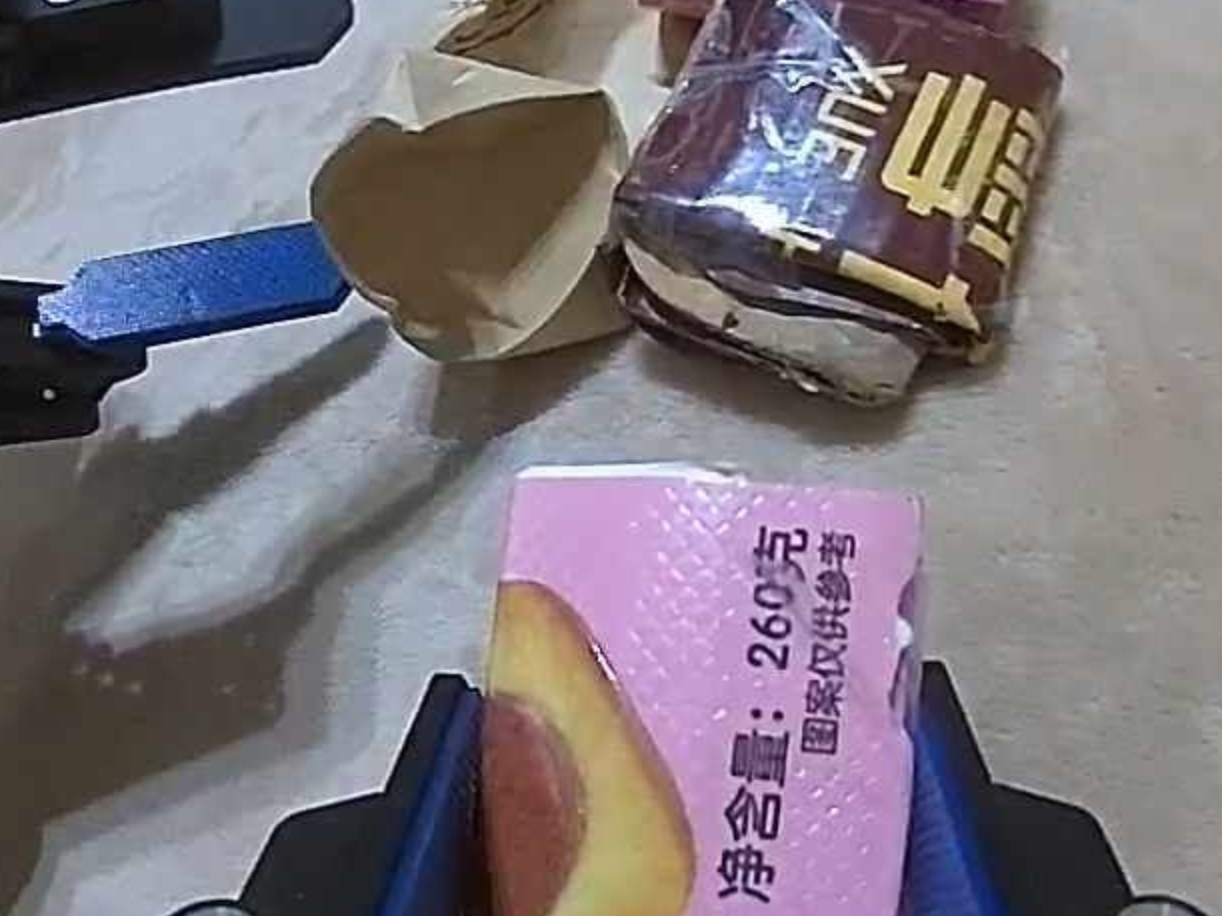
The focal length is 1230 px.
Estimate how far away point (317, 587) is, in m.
0.212
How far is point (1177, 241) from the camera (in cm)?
17.0
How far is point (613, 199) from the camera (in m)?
0.176
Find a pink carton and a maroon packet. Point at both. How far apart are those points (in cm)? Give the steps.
Pink carton: at (695, 727), depth: about 10.9 cm
Maroon packet: at (817, 213), depth: about 16.5 cm
Difference in the image plane: about 5.8 cm
Depth difference = 16.5 - 10.9 = 5.6 cm
Distance = sqrt(difference in the image plane^2 + depth difference^2) = sqrt(5.8^2 + 5.6^2) = 8.1 cm
